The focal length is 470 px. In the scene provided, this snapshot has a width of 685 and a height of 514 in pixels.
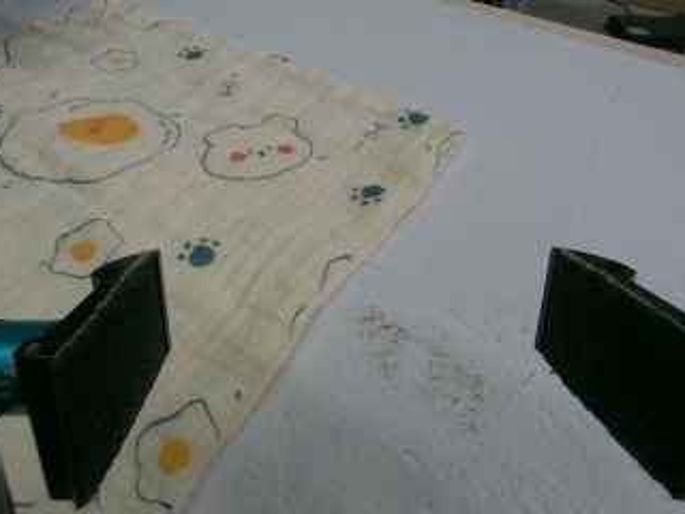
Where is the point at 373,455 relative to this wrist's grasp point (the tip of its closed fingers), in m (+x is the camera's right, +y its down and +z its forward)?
(0.010, 0.052, 0.026)

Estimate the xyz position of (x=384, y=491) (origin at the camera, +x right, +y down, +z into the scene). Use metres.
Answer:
(0.012, 0.066, 0.132)

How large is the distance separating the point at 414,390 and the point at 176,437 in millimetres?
76

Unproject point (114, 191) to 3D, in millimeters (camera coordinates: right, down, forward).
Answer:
(-103, -29, 201)

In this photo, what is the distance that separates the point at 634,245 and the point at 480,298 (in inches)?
3.09

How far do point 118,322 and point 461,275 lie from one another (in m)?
0.138

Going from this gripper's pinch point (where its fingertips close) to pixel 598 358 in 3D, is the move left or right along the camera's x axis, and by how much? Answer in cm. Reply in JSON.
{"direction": "right", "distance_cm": 4.6}

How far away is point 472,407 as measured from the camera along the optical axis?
0.497 feet

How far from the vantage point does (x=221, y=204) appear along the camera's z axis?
0.201 m

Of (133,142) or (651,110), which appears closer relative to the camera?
(133,142)

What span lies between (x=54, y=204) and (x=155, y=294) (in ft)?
0.438

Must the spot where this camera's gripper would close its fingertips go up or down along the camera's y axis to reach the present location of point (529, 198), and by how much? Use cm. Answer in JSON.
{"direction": "up", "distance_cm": 3.3}

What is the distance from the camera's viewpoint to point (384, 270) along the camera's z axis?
0.186 meters

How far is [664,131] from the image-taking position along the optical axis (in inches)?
10.50

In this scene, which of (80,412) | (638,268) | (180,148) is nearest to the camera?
(80,412)

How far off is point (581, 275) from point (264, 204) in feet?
0.460

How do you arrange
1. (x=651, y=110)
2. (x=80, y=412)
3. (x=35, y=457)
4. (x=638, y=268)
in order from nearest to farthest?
1. (x=80, y=412)
2. (x=35, y=457)
3. (x=638, y=268)
4. (x=651, y=110)

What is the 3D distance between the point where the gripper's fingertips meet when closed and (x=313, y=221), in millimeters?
90

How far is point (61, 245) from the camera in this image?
0.179 metres

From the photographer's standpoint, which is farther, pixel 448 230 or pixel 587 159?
pixel 587 159

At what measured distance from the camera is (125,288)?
83 mm

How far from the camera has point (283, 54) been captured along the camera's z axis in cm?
29.5

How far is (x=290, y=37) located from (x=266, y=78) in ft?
0.183

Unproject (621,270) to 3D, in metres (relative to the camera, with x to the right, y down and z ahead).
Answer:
(0.050, 0.003, 0.089)

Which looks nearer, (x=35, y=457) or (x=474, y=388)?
(x=35, y=457)

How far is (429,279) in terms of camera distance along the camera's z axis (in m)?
0.184

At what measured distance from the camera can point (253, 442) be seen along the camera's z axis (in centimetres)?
13.7
